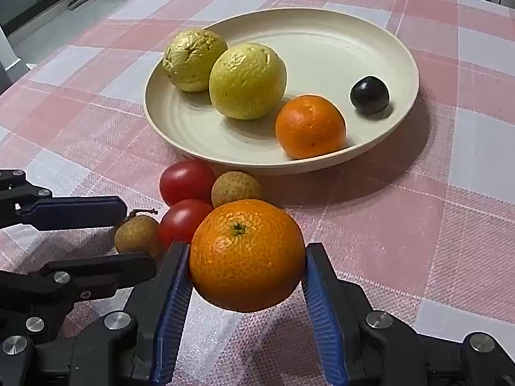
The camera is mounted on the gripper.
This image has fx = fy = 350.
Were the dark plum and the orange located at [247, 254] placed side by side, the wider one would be the orange.
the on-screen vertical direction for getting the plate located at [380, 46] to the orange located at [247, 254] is down
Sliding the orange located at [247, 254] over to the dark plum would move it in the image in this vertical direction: up.
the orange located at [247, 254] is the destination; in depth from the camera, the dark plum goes closer
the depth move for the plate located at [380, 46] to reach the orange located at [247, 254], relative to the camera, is closer
